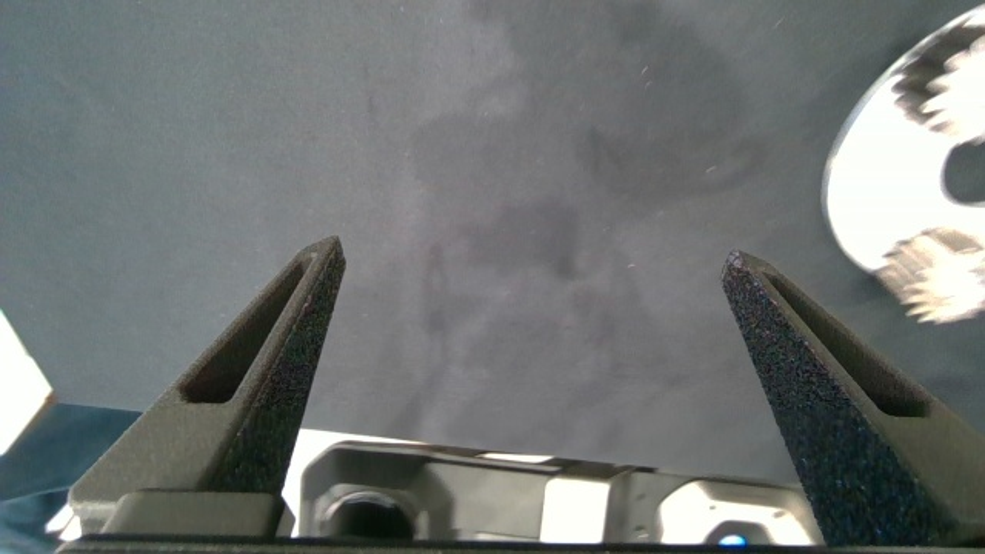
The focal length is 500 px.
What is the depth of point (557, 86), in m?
0.234
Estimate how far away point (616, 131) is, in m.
0.242
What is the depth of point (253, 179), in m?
0.273
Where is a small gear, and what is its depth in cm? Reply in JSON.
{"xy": [931, 276], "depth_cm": 23.3}
